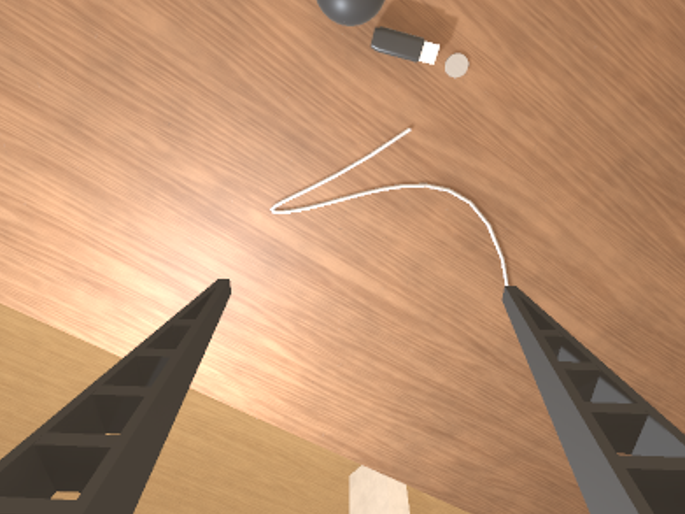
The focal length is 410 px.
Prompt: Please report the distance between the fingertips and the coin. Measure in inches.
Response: 10.6 inches

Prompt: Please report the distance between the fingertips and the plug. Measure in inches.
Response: 9.7 inches

